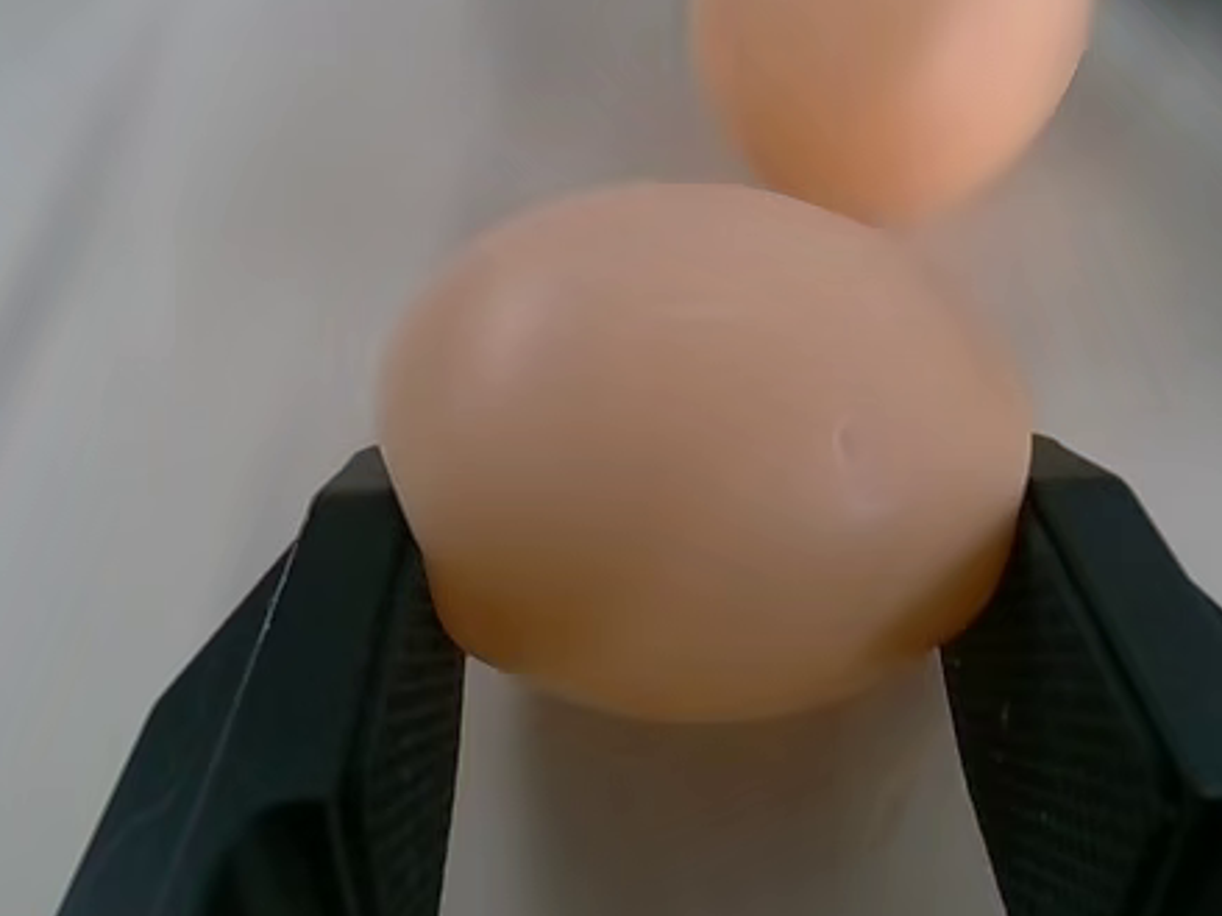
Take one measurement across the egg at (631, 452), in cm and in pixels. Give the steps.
True size ≈ 4.6 cm
Endpoints: (382, 452), (1028, 452)
Size in pixels = 1028 − 382 = 646 px
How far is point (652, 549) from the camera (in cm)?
7.0
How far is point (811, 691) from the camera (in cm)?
7.3
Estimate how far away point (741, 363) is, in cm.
7.2
